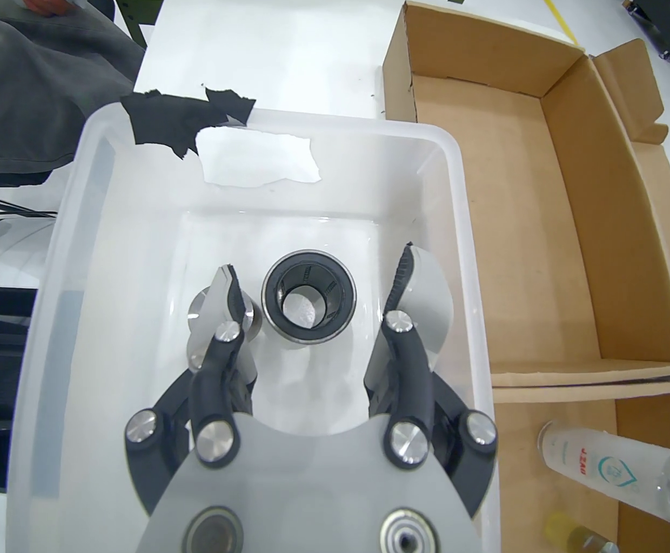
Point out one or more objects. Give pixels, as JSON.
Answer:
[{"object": "bearing", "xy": [309, 299]}]

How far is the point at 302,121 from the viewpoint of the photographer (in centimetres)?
13.0

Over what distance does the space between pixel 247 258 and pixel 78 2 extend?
458mm

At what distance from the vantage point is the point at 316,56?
268 mm

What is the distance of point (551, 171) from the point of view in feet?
0.896

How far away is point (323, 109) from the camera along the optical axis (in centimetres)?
25.4

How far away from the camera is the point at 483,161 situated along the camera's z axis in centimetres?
26.1

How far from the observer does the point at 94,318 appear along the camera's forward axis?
12.4cm

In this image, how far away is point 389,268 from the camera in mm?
216

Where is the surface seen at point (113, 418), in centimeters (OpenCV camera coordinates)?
(-13.6, 8.7, 14.8)

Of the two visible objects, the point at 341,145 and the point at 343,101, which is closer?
the point at 341,145

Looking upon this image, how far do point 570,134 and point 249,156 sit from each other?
33.8 cm

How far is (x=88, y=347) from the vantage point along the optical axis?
4.76 inches

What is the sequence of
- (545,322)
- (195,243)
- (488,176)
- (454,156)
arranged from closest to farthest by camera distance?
1. (454,156)
2. (195,243)
3. (545,322)
4. (488,176)

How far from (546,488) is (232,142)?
34.5 centimetres

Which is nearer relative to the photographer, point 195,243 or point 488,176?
point 195,243

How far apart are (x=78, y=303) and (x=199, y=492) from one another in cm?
11.6

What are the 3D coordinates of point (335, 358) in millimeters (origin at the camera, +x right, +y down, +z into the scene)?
(-1, 63, 202)
